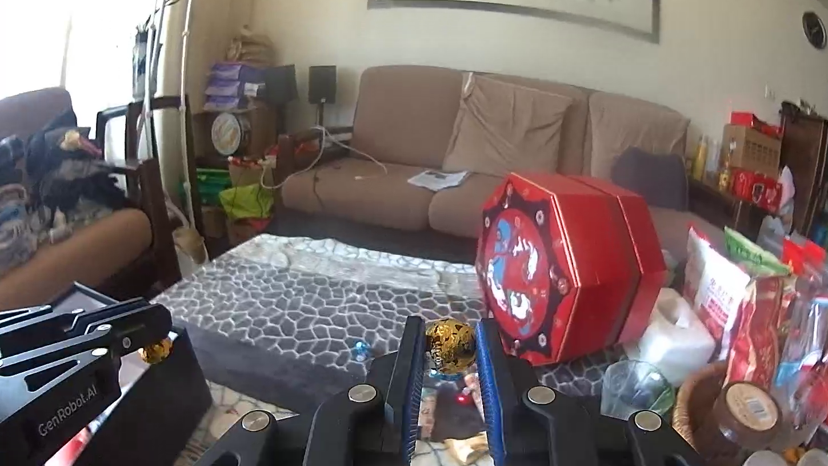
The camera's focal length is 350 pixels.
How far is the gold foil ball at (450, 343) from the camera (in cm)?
12.5
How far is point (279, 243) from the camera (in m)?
0.77
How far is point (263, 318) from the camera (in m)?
0.51
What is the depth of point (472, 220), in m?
1.21
